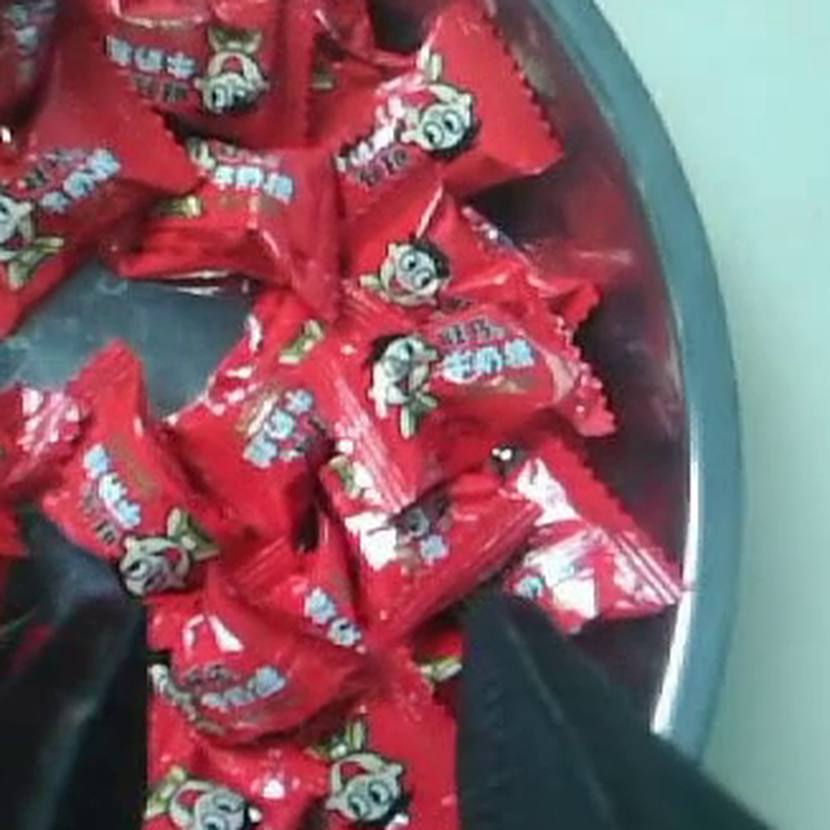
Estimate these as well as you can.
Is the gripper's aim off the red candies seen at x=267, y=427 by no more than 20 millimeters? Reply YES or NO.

YES.

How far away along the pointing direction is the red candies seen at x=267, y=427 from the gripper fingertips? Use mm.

74 millimeters.

